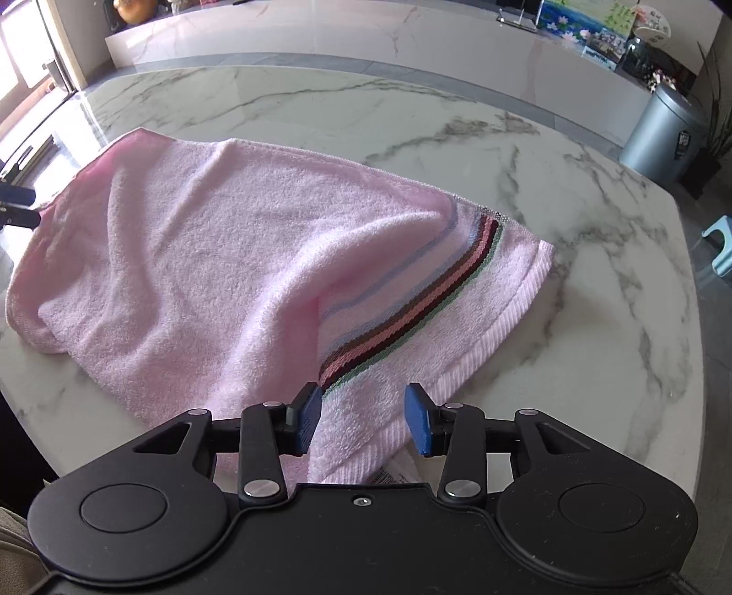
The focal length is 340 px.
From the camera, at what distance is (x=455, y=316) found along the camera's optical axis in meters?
0.234

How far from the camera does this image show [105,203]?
0.280 m

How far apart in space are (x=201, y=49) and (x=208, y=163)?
1.773 metres

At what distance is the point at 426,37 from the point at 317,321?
4.421 ft

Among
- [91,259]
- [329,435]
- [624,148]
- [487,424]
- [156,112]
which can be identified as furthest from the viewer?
[624,148]

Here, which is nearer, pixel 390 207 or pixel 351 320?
pixel 351 320

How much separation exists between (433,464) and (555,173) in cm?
32.2

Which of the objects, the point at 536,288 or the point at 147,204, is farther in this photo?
the point at 147,204

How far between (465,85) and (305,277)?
1.318 m

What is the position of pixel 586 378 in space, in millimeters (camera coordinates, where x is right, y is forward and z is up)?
(168, 216, -53)

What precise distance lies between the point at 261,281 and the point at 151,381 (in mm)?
114

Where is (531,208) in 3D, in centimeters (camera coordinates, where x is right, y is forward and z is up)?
(15.7, 28.8, 9.4)

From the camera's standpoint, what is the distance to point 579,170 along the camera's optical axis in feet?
1.053

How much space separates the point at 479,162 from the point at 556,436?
309 millimetres

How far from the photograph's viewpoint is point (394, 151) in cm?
31.8

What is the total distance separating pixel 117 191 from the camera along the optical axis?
10.81 inches

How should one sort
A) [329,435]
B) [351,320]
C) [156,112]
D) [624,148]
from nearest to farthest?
[329,435] < [351,320] < [156,112] < [624,148]

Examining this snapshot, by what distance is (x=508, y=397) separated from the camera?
0.696 ft

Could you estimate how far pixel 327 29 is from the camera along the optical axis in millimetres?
1100

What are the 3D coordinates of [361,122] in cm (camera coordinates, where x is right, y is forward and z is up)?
(-0.3, 34.3, 20.7)

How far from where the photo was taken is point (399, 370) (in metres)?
0.213

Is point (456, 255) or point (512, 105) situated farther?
point (512, 105)

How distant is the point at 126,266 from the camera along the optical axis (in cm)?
24.5
